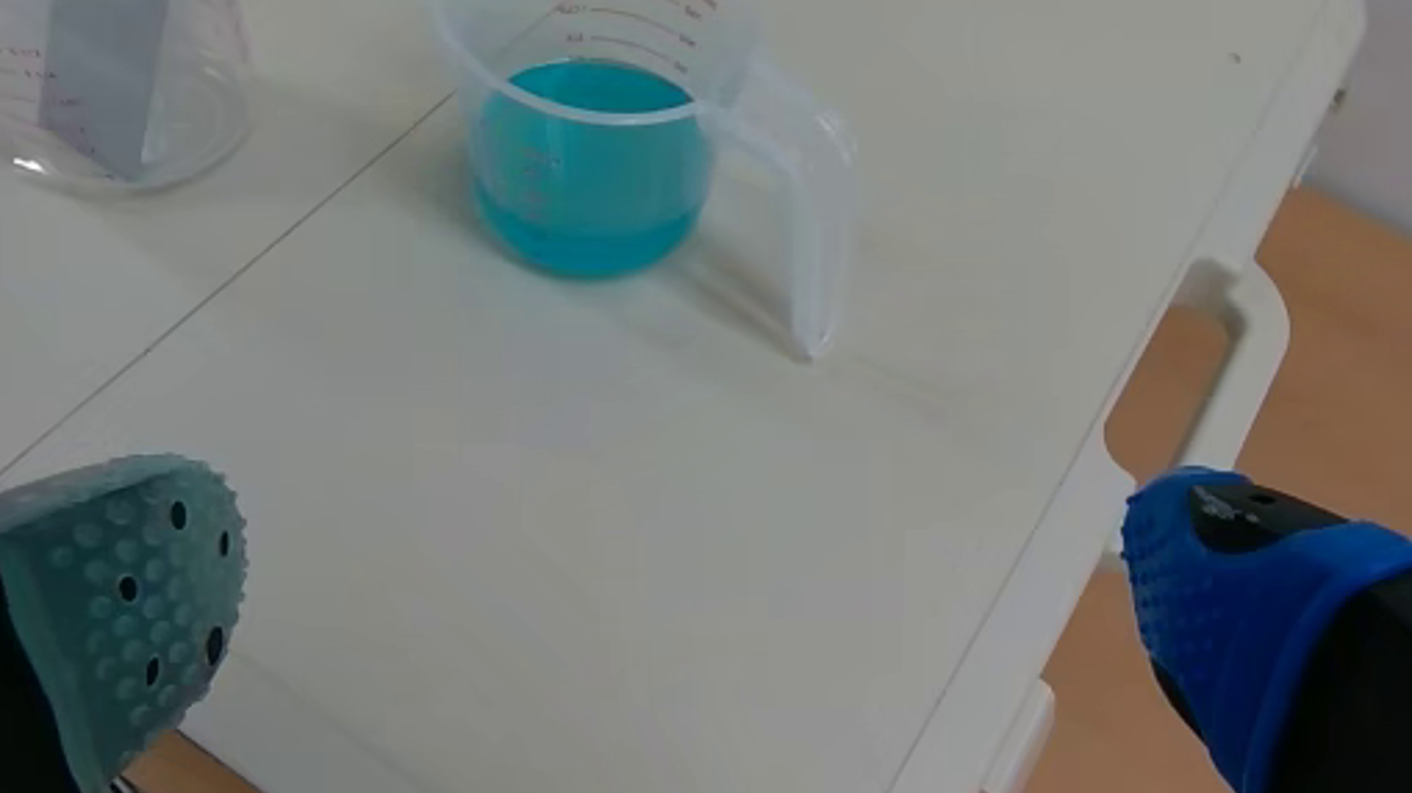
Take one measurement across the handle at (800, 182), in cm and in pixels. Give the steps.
Actual size ≈ 7.8 cm
Opposite edges: (754, 61), (843, 294)
Size in the image = sqrt((843 - 754)^2 + (294 - 61)^2) = 249 px
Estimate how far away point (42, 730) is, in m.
0.09
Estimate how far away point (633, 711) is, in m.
0.29
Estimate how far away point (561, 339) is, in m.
0.35
